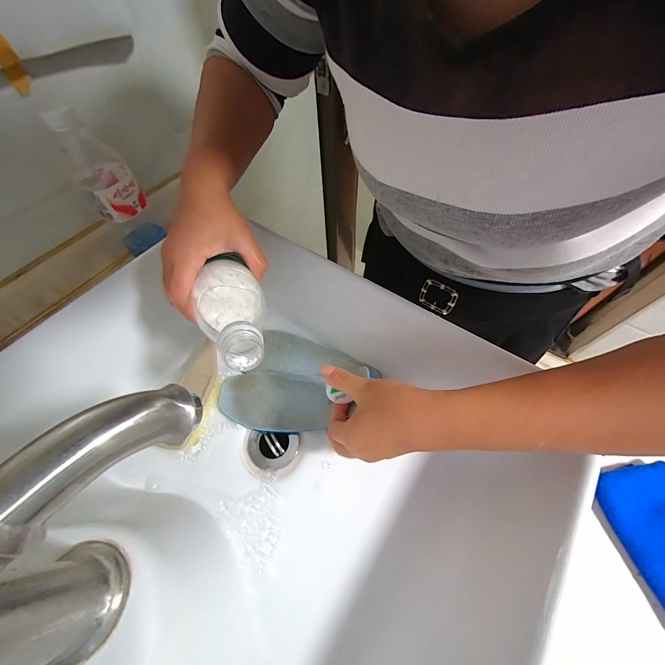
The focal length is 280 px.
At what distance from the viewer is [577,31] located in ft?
0.392

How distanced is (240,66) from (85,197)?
0.309 metres

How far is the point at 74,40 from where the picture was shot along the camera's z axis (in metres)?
0.355

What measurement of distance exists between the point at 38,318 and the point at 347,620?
57.6 cm

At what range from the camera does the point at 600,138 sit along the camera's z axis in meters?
0.137

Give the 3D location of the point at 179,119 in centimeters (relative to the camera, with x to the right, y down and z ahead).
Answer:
(-26.7, -37.0, 49.2)

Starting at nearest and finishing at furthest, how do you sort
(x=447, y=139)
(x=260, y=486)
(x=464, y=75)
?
(x=464, y=75) < (x=447, y=139) < (x=260, y=486)

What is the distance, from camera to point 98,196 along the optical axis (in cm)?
37.3

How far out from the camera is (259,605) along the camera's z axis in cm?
24.9

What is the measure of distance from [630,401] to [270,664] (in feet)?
1.052

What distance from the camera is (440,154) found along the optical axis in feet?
0.588

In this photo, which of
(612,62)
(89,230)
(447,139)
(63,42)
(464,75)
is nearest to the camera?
(612,62)

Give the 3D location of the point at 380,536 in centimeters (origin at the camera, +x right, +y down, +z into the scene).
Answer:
(4.6, 19.6, 27.2)

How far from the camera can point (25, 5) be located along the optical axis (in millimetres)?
309

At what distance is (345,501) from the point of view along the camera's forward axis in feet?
0.963

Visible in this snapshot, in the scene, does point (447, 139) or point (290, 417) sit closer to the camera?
point (447, 139)

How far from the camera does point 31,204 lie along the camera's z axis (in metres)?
0.380

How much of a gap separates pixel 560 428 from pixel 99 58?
66.1 centimetres

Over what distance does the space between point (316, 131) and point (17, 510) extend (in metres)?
0.999

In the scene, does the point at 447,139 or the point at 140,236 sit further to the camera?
the point at 140,236

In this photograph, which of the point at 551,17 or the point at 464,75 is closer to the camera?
the point at 551,17

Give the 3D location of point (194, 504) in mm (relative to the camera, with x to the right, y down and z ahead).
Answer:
(-138, 173, 284)

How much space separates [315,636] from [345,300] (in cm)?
32.2
